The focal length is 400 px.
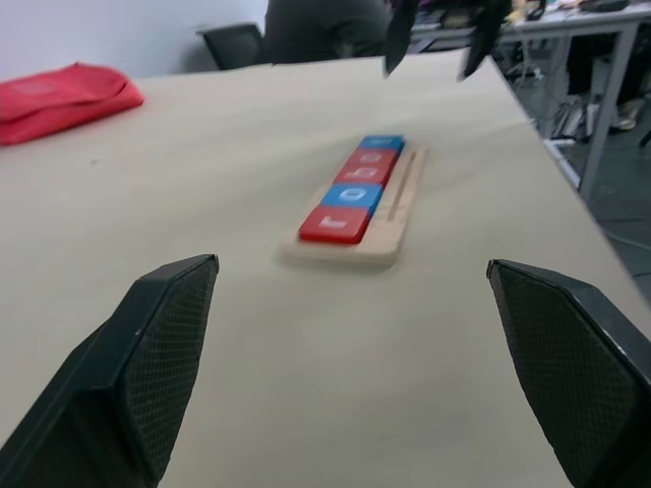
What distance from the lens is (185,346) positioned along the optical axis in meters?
0.079

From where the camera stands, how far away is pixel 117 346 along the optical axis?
60mm

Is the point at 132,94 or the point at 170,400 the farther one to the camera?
the point at 132,94

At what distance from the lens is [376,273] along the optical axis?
0.189 metres

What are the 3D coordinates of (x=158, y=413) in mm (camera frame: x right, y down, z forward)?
(-28, 29, 67)

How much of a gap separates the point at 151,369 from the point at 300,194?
0.214 m

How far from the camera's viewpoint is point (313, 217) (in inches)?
8.41

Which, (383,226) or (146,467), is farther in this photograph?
(383,226)

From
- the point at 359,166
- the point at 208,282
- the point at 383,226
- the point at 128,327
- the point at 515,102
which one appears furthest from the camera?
the point at 515,102

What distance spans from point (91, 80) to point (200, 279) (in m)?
0.572

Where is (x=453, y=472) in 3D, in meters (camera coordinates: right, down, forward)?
(0.031, 0.055, 0.094)

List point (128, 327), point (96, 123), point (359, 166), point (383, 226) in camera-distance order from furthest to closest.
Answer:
point (96, 123), point (359, 166), point (383, 226), point (128, 327)

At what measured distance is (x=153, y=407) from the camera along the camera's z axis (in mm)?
65

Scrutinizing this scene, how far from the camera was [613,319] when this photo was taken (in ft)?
0.216

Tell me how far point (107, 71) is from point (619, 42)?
158.4 centimetres

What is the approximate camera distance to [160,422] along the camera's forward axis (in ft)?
0.223

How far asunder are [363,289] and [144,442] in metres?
0.127

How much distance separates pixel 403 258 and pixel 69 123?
51.3 centimetres

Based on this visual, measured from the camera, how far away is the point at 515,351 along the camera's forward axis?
3.52 inches

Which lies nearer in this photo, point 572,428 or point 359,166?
point 572,428

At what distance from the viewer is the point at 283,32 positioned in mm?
1003

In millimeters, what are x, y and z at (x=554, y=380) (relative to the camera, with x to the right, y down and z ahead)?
(43, 26, 73)

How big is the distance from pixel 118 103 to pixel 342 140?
0.362 meters
